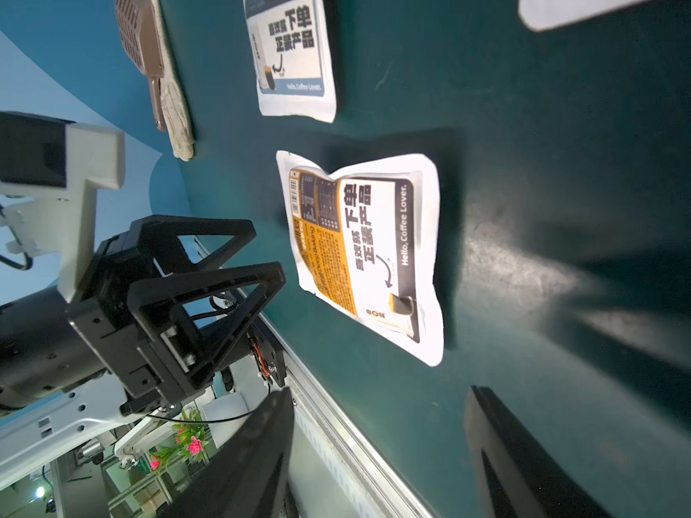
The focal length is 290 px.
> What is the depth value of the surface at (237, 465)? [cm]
6.9cm
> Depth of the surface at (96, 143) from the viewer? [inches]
6.3in
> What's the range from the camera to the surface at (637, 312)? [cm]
7.9cm
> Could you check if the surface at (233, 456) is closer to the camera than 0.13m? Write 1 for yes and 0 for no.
1
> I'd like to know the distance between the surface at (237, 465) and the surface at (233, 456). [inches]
0.1in
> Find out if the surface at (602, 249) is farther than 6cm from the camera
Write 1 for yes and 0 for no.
1
